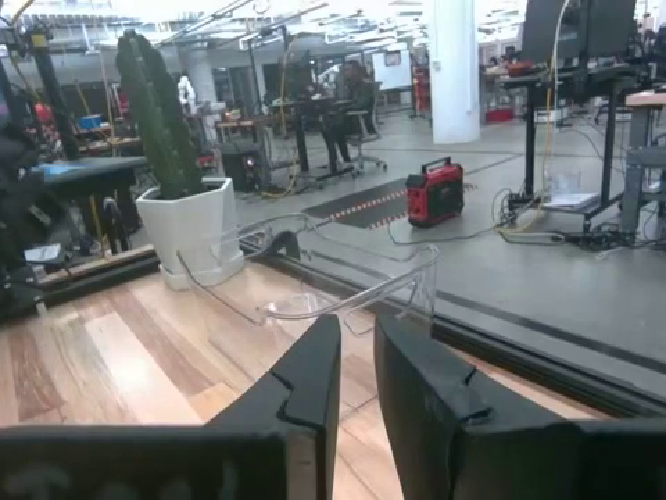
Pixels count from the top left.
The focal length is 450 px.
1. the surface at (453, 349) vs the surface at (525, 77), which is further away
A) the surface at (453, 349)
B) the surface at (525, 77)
B) the surface at (525, 77)
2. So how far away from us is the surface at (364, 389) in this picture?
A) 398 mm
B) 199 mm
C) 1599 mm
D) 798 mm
A) 398 mm
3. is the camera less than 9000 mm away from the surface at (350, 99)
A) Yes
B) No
A) Yes
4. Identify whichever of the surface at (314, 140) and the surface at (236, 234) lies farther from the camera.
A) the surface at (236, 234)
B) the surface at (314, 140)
B) the surface at (314, 140)
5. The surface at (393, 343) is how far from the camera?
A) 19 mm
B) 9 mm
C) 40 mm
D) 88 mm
D) 88 mm
